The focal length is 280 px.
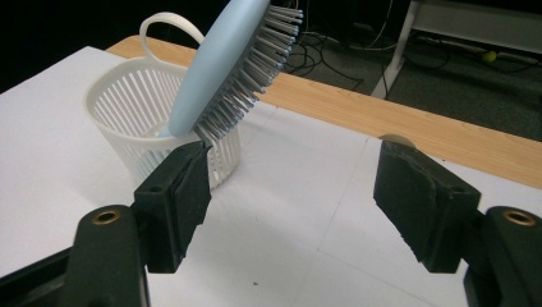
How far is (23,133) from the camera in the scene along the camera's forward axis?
35.8 centimetres

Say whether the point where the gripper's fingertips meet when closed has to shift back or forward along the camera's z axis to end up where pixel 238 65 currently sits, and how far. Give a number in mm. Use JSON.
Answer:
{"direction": "forward", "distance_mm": 28}

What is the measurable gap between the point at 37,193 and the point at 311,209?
28.8 centimetres

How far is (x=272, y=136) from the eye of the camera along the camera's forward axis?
329 mm

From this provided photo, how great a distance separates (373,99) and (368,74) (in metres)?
1.229

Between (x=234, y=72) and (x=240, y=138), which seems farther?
(x=240, y=138)

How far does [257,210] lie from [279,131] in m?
0.108

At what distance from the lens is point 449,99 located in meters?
1.377

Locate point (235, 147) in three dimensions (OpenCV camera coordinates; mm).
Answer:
(-35, -6, 278)

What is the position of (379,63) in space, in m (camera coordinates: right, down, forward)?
(0.615, -0.511, 1.571)

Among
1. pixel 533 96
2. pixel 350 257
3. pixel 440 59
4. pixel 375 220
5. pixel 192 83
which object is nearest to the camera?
pixel 192 83

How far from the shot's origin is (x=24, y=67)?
3.071 ft

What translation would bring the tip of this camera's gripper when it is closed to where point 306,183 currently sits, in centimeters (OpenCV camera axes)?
(2.7, 2.4, 17.0)

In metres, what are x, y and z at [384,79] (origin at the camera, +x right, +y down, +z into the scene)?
(0.589, -0.380, 1.436)

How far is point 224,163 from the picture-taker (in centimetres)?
27.0

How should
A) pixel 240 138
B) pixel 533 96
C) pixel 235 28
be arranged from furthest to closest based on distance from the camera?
pixel 533 96, pixel 240 138, pixel 235 28

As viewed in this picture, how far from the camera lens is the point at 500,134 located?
33.5 centimetres

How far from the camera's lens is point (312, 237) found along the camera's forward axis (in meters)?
0.245

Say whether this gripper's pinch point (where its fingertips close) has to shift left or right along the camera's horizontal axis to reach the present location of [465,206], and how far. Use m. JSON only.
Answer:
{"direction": "right", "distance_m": 0.040}

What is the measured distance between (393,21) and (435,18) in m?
0.183

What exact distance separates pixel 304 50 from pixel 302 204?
159.6 centimetres

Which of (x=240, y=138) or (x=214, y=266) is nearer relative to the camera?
(x=214, y=266)

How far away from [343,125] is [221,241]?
0.212 meters

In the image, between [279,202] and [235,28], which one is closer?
[235,28]

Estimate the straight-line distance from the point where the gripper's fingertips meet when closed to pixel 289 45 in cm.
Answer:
7.2

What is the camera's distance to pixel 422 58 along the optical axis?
5.313 feet

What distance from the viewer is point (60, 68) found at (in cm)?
46.1
